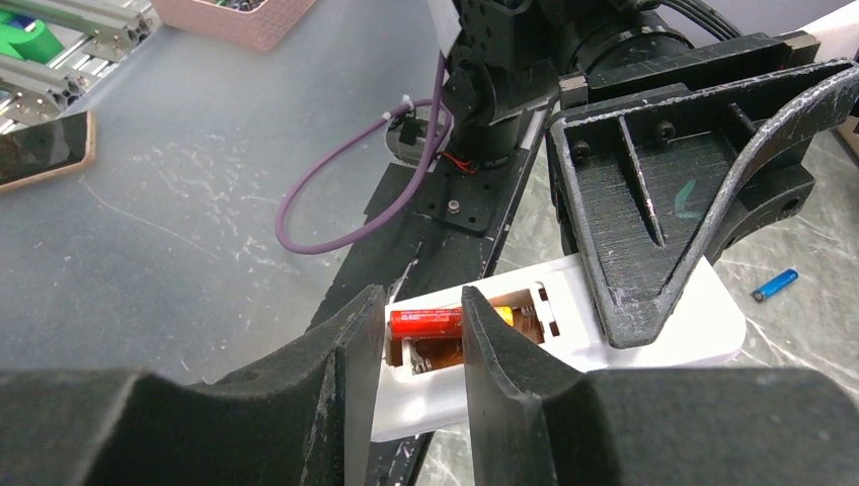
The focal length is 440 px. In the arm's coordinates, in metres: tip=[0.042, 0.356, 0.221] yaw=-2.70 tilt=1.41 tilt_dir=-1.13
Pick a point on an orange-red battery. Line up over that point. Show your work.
Orange-red battery: at (430, 322)
Going straight down, the gripper lands at: (421, 304)
Offset right in the image ~ 0.003 m
Offset up in the image ~ -0.007 m
Image right, in the arm's axes = (cos(yaw), sin(yaw)) = (cos(-2.70), sin(-2.70)) = (-0.904, -0.427)
Image up, in the arm's axes = (-sin(yaw), cos(yaw)) = (0.427, -0.904)
Move = offset right * image right + offset up * image up = 0.003 * (-0.904, -0.427) + (-0.007) * (0.427, -0.904) = (-0.006, 0.005) m
Target = tip + move = (0.042, 0.356) + (-0.006, 0.005) = (0.036, 0.361) m
Length of the move = sqrt((-0.006)**2 + 0.005**2) = 0.008 m
Already lined up (within 0.02 m)? 0.008 < 0.02, so yes
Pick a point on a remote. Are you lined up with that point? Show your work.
Remote: at (708, 339)
Going straight down, the gripper lands at: (421, 304)
Offset right in the image ~ 0.088 m
Offset up in the image ~ -0.018 m
Image right, in the arm's axes = (cos(yaw), sin(yaw)) = (cos(-2.70), sin(-2.70)) = (-0.904, -0.427)
Image up, in the arm's axes = (-sin(yaw), cos(yaw)) = (0.427, -0.904)
Move = offset right * image right + offset up * image up = 0.088 * (-0.904, -0.427) + (-0.018) * (0.427, -0.904) = (-0.087, -0.021) m
Target = tip + move = (0.042, 0.356) + (-0.087, -0.021) = (-0.045, 0.335) m
Length of the move = sqrt((-0.087)**2 + (-0.021)**2) = 0.089 m
Lined up (within 0.02 m)? 0.089 >= 0.02, so no
